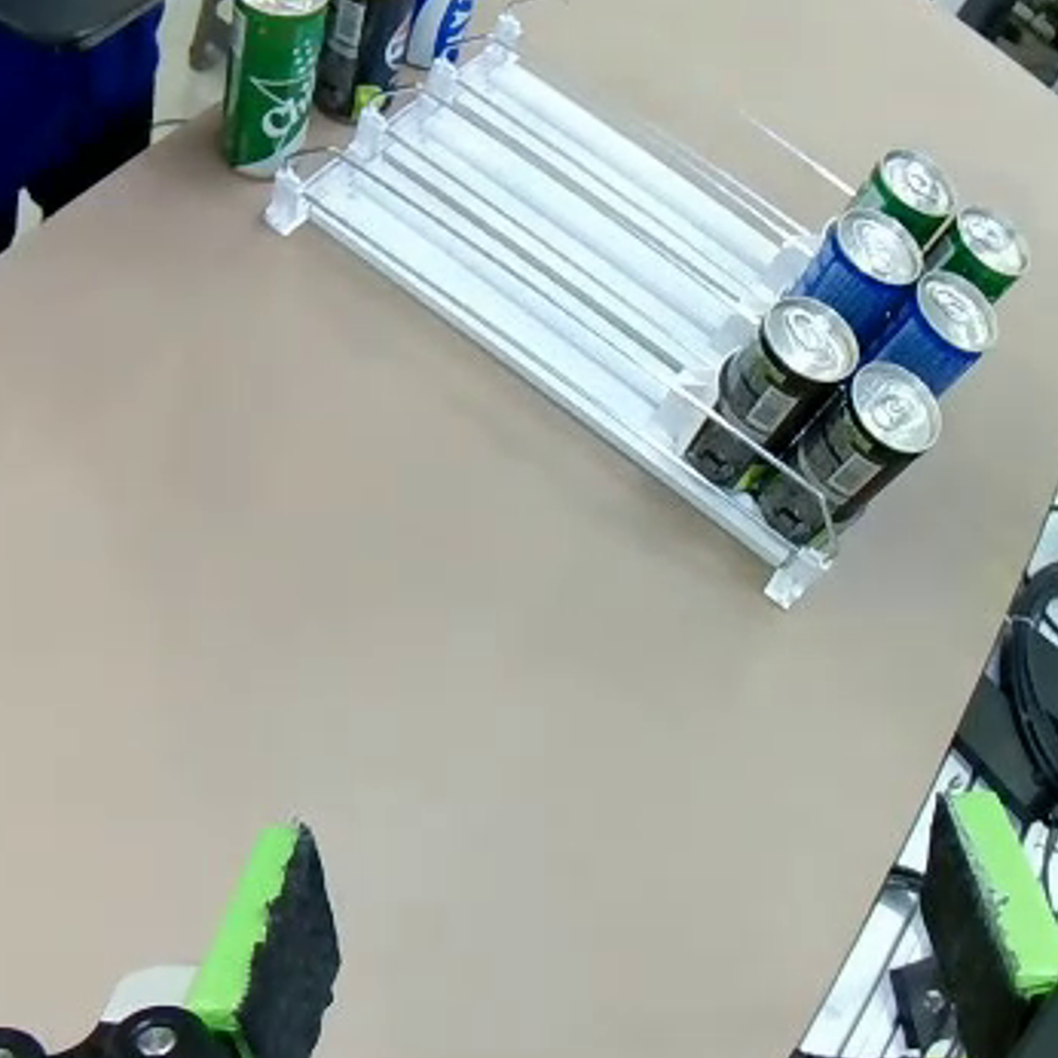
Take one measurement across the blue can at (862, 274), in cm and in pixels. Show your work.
Real span ~ 5.3 cm
Opposite edges: (820, 244), (903, 302)
Span in pixels = sqrt((903 - 820)**2 + (302 - 244)**2) = 101 px
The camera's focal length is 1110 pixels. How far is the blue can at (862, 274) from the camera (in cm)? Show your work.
Distance from the camera = focal length * real span / span in pixels = 1110 * 5.3 / 101 = 58.2 cm
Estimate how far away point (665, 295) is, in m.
0.676
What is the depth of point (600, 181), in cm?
70.6
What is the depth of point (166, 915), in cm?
44.7
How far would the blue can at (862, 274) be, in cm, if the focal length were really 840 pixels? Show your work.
Distance from the camera = focal length * real span / span in pixels = 840 * 5.3 / 101 = 44.1 cm
